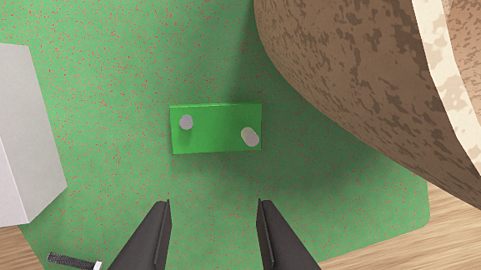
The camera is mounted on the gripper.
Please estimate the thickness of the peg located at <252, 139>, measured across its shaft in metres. 0.011 meters.
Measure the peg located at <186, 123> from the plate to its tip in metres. 0.007 meters.
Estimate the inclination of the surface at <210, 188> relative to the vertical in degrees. 90°.
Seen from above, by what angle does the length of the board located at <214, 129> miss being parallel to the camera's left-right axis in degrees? 0°.
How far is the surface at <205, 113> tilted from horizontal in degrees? 0°.
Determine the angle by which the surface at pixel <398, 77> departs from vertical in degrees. 1°.
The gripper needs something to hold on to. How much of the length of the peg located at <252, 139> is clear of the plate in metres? 0.020 meters.
